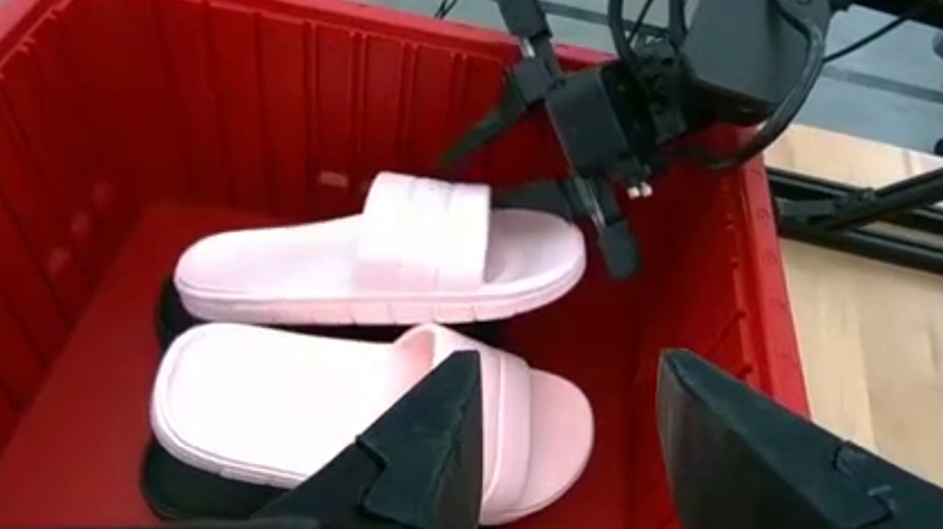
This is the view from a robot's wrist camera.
distance from camera to the pale slide at x=434, y=260 (inches) = 15.9
the pale slide at x=434, y=260 left or right of hand = left
